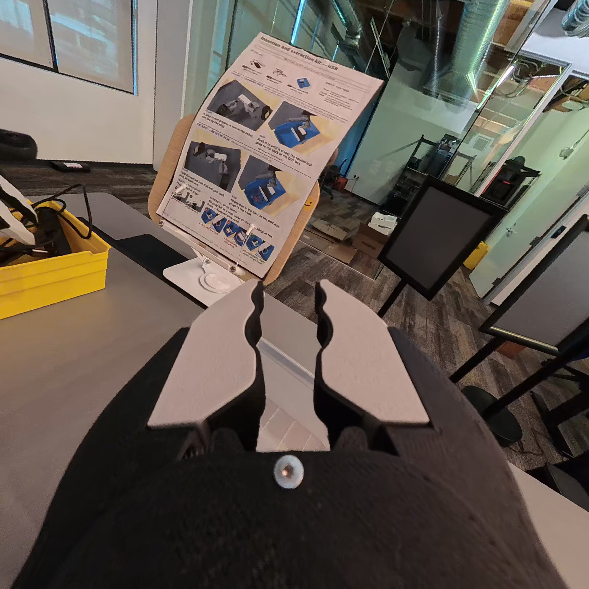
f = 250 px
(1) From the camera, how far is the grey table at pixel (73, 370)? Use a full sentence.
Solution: Relative to the camera, the grey table at pixel (73, 370) sits at a depth of 37.3 centimeters.
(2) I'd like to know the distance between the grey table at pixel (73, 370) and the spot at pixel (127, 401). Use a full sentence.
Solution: The distance from the grey table at pixel (73, 370) to the spot at pixel (127, 401) is 42.8 centimeters.
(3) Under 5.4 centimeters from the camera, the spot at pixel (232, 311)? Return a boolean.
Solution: False
